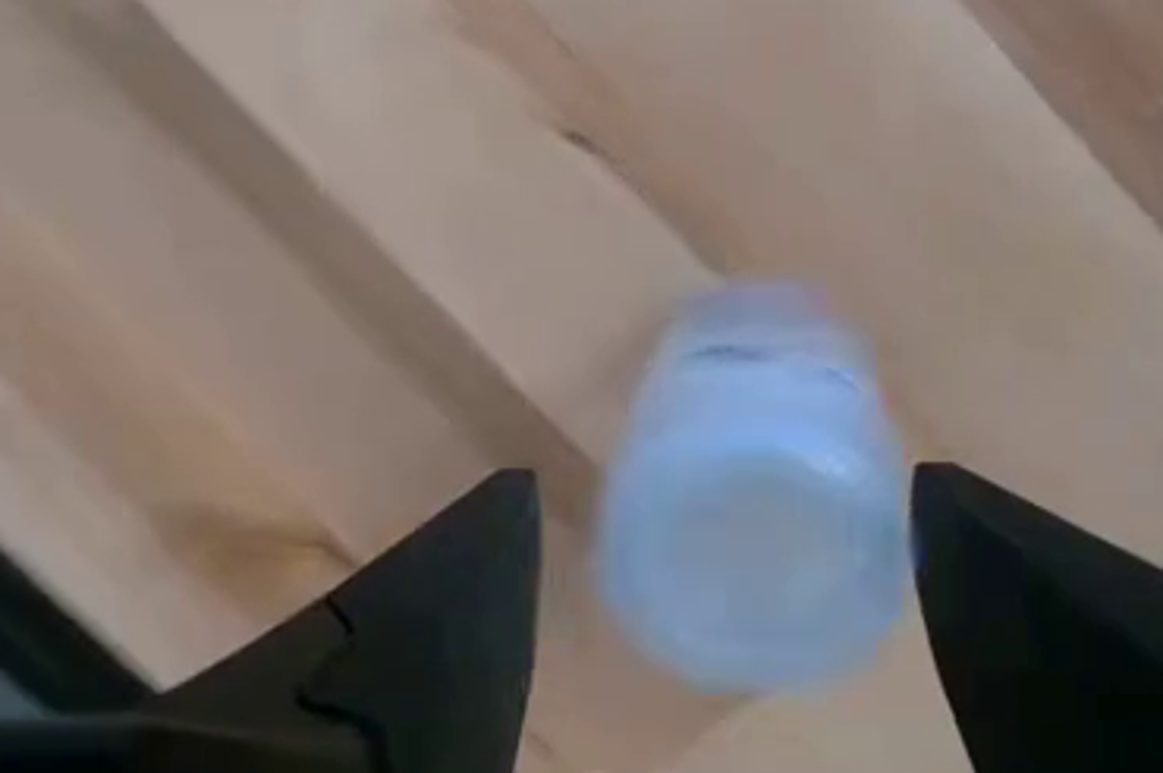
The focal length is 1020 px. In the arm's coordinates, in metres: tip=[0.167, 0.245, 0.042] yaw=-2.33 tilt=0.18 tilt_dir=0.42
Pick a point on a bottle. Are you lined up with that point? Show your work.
Bottle: at (755, 545)
Going straight down, the gripper lands at: (745, 495)
Offset right in the picture ≈ 0.001 m
Offset up in the picture ≈ -0.006 m
Picture right, in the arm's axes = (cos(yaw), sin(yaw)) = (cos(-2.33), sin(-2.33)) = (-0.688, -0.725)
Picture up, in the arm's axes = (-sin(yaw), cos(yaw)) = (0.725, -0.688)
Move = offset right · picture right + offset up · picture up = 0.001 · (-0.688, -0.725) + (-0.006) · (0.725, -0.688) = (-0.005, 0.003) m
New position = tip + move = (0.167, 0.245) + (-0.005, 0.003) = (0.162, 0.248) m
Distance to move = √((-0.005)² + 0.003²) = 0.006 m
Lined up (within 0.02 m)? 0.006 < 0.02, so yes
